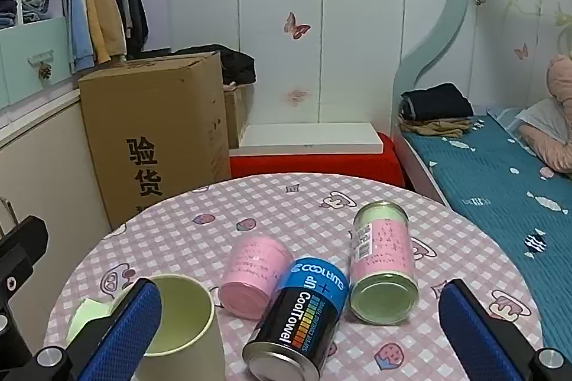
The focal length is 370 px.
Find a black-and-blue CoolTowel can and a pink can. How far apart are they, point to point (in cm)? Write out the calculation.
Black-and-blue CoolTowel can: pixel (285, 351), depth: about 25.1 cm
Pink can: pixel (259, 261), depth: about 35.4 cm
Offset in the image plane: about 5.6 cm
Depth offset = 35.4 - 25.1 = 10.3 cm
Straight-line distance = sqrt(offset in the image plane^2 + depth offset^2) = sqrt(5.6^2 + 10.3^2) = 11.7 cm
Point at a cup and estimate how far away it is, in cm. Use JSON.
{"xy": [180, 373], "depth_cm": 21.1}
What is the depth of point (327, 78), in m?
1.77
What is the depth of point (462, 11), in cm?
154.9
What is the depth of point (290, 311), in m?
0.28
